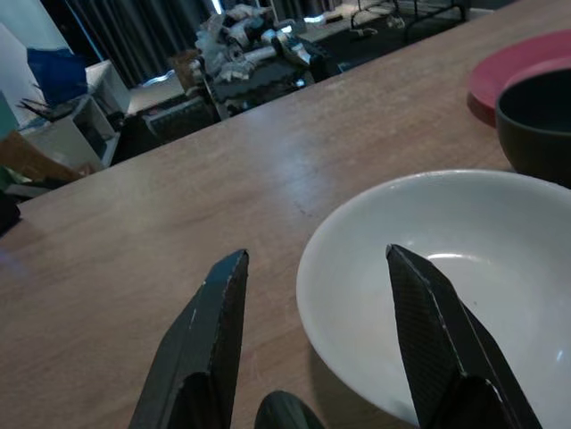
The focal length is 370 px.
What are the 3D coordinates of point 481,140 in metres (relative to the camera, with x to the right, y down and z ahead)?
(0.166, -0.063, 0.316)

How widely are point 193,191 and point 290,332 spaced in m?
0.226

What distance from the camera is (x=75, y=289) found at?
31.2cm

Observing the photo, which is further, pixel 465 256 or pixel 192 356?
pixel 465 256

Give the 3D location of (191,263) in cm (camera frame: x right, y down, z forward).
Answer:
(-7.8, 3.9, 29.5)

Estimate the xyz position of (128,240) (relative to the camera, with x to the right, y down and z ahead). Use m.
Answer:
(-0.151, 0.025, 0.348)

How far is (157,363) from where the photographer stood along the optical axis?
0.225 feet

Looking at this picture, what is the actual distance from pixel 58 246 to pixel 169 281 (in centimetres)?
17.8

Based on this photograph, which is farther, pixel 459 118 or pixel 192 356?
pixel 459 118

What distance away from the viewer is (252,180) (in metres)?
0.369

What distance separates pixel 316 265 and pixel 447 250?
0.252 ft

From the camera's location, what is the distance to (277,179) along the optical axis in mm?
356

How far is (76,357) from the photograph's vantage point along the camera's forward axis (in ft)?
0.815

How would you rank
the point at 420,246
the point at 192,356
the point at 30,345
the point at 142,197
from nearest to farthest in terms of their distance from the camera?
the point at 192,356 < the point at 420,246 < the point at 30,345 < the point at 142,197

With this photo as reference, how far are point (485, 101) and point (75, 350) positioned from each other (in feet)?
1.299

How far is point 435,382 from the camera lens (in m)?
0.073

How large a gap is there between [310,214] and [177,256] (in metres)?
0.116

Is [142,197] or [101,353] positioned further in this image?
[142,197]

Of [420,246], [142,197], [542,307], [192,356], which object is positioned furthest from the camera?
[142,197]

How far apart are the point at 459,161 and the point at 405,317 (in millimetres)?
245

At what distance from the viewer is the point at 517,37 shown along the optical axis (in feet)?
1.529

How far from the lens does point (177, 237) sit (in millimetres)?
327

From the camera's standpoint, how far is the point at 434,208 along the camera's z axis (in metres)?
0.211
